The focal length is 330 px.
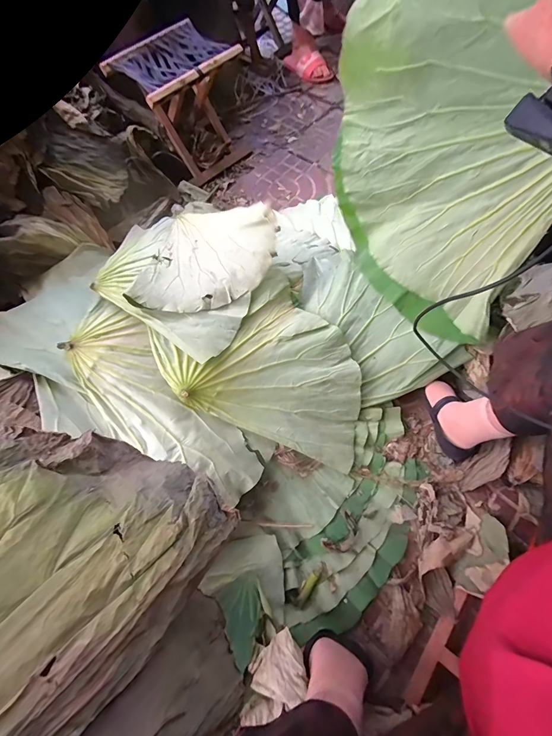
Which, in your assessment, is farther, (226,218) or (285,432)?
(226,218)

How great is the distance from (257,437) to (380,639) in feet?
1.316

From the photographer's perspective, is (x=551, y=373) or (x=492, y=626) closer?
(x=492, y=626)

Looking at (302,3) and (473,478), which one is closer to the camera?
(473,478)

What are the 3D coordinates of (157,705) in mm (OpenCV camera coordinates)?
(-93, 265, 261)

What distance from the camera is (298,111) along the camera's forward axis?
3.932 feet

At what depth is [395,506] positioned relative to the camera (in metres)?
0.648

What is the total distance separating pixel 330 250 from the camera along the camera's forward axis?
0.807m

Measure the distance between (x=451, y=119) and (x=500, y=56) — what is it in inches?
3.63

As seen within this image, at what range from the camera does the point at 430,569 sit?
575 mm

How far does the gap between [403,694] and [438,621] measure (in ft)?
0.406

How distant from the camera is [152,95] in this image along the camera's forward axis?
0.817m

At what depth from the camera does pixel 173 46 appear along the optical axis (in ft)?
2.963

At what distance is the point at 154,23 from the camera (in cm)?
97.9

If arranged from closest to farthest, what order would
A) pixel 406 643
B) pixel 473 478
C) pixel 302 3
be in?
pixel 406 643
pixel 473 478
pixel 302 3

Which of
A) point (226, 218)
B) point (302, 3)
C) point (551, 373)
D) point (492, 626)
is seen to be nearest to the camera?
point (492, 626)

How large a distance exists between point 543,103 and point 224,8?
4.070 feet

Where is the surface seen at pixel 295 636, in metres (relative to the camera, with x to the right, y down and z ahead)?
(0.031, 0.425, 0.526)

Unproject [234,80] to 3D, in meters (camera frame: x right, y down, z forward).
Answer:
(-0.153, -1.052, 1.216)

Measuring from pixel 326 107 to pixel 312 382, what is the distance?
3.597 feet

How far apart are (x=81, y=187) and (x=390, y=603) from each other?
1.096 meters

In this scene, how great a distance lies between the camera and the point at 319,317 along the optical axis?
2.333 feet

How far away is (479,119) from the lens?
0.543 meters
